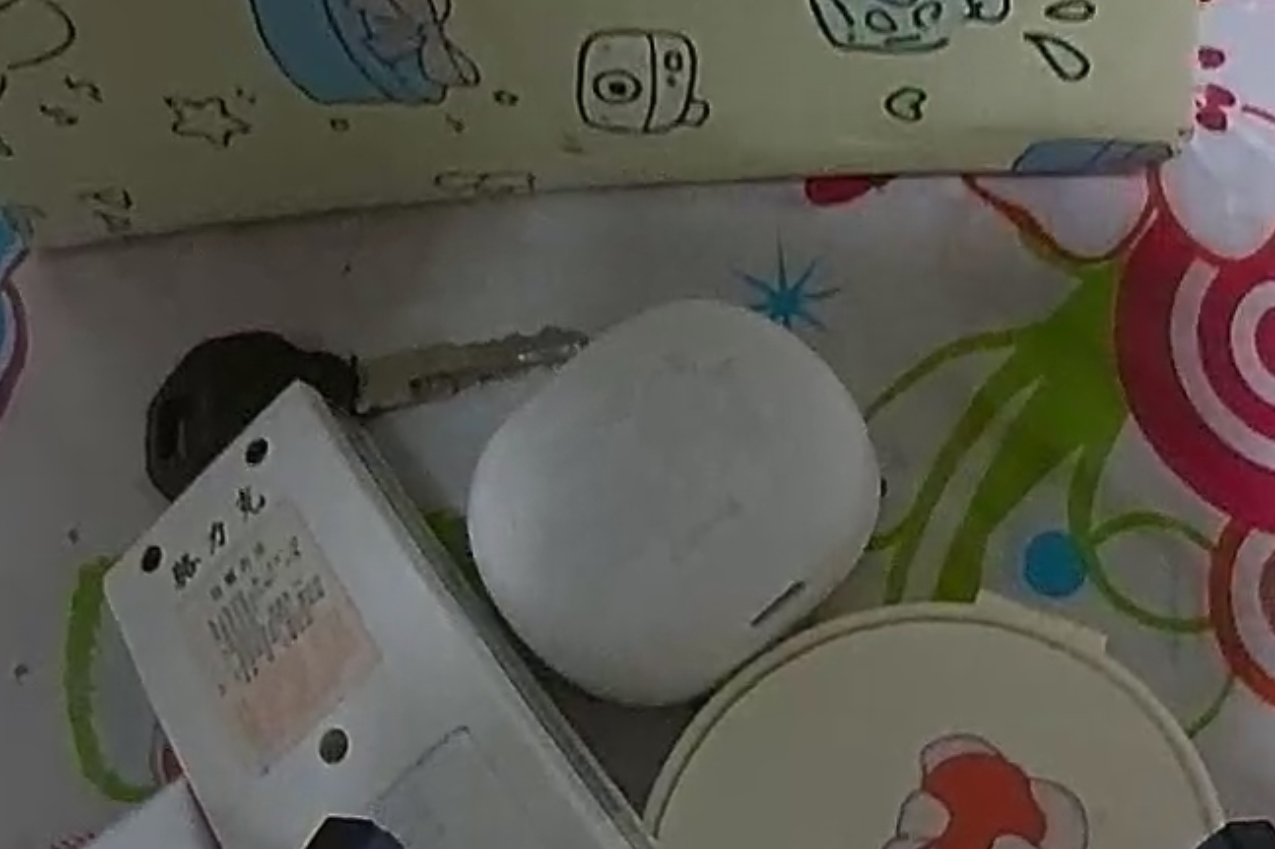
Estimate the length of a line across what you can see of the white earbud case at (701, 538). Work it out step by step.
Actual size ≈ 4.6 cm
Opposite edges: (566, 362), (778, 637)
Apparent size = √((778 - 566)² + (637 - 362)²) = 347 px
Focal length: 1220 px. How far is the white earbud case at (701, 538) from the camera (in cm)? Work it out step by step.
Distance from the camera = focal length × actual size / apparent size = 1220 × 4.6 / 347 = 16.2 cm
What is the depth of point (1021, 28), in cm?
13.9
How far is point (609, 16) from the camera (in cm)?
14.1
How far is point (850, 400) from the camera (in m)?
0.155
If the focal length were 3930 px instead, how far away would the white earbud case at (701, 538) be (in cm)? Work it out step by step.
Distance from the camera = focal length × actual size / apparent size = 3930 × 4.6 / 347 = 52.1 cm
